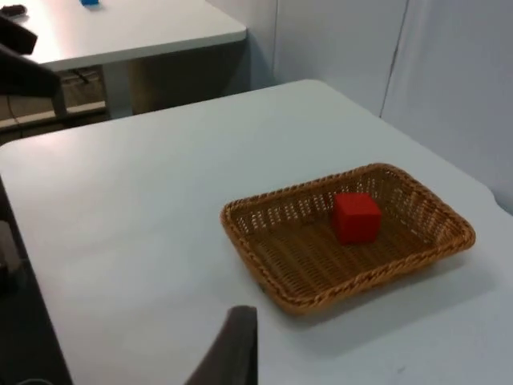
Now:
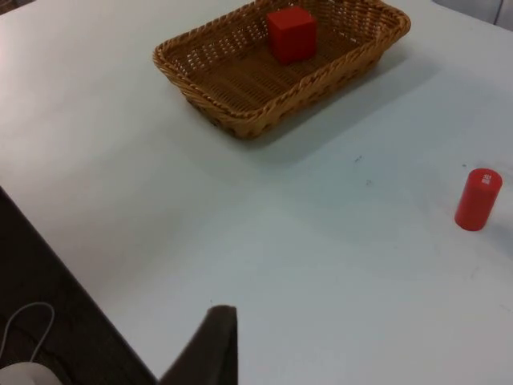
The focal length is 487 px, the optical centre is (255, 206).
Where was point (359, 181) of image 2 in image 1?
out of view
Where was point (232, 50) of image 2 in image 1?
[295, 216]
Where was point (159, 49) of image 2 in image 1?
[228, 208]
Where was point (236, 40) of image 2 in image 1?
[301, 208]
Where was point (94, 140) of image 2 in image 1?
[145, 280]
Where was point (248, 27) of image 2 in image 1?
[315, 199]
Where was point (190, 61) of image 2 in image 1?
[253, 220]
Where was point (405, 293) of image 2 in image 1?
out of view
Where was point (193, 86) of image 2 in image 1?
[251, 255]
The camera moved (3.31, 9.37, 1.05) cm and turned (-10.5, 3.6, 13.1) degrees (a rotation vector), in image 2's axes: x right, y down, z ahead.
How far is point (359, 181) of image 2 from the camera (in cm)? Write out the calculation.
In image 1: out of view, so can't triangulate
Depth ≈ 52.6 cm
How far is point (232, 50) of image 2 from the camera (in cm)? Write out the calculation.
In image 1: (295, 216)
Lens distortion: small
With the camera's turn undone = (295, 216) rotated by (10.5, -3.6, -13.1) degrees = (256, 121)
Shift in y = 121 - 50 = 71 px
Pixels from centre = 121 - 206 = -85 px
Depth = (focal length * move down - pixels from centre * move ahead) / shift = (487 * 9.37 - (-85) * 1.05) / 71 = (4563.19 - (-89.25)) / 71 = 4652.44 / 71 = 65.5 cm
